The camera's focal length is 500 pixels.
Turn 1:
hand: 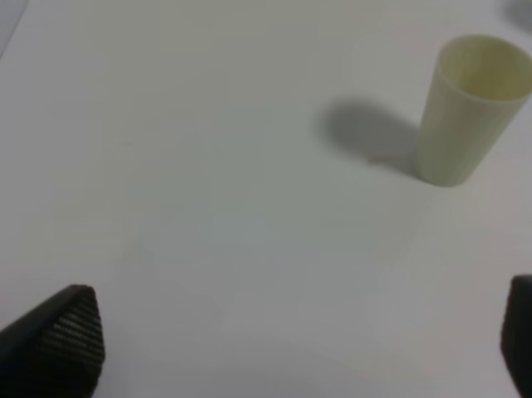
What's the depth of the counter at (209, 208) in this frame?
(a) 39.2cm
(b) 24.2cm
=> a
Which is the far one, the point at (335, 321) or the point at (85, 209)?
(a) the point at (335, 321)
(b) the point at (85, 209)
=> b
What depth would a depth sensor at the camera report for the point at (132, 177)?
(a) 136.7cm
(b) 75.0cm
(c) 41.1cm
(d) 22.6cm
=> c
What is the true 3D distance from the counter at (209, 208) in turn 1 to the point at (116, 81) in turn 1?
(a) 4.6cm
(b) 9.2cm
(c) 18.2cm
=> c
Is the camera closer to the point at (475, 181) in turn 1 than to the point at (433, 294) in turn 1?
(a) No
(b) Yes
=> a
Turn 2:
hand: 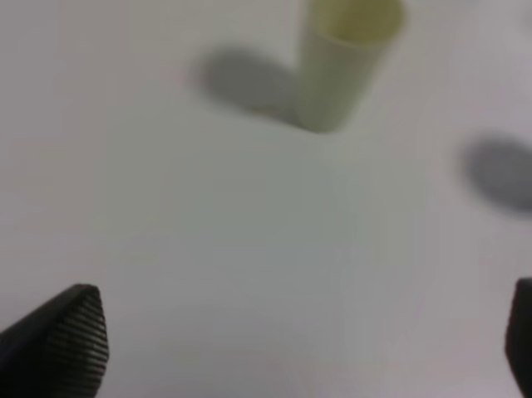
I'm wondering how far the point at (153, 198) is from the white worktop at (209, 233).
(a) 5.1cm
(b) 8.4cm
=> a
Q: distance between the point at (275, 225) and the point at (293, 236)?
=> 1.6cm.
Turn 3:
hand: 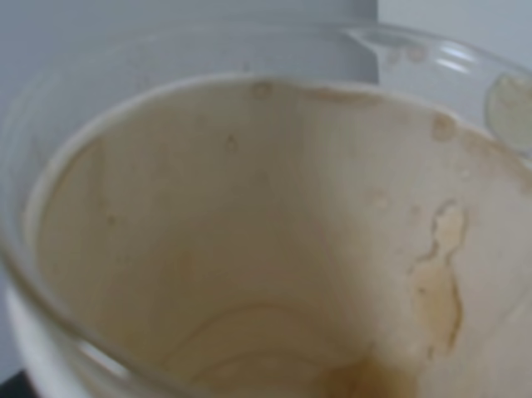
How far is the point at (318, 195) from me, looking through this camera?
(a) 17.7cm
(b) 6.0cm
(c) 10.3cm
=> a
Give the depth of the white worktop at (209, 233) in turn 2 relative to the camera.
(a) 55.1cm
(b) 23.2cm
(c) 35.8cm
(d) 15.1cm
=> c
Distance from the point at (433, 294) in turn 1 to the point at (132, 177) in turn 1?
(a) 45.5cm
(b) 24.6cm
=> b
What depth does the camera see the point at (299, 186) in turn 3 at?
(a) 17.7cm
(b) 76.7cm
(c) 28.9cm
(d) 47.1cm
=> a
